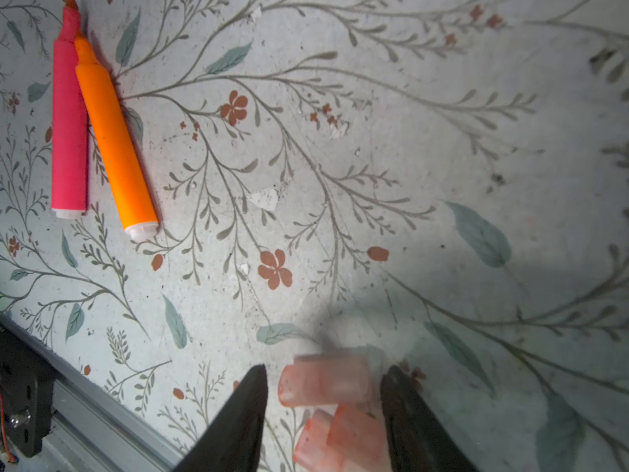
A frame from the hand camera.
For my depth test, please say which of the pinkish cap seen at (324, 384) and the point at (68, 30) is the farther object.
The point at (68, 30), I'd say.
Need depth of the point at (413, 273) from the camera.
Somewhere near 9.8 centimeters.
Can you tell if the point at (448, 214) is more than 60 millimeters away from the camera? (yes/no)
yes
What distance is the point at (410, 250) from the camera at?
Around 9.8 centimeters.
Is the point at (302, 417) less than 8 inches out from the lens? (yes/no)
yes
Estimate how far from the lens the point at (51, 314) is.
I'd estimate 20.6 centimeters.
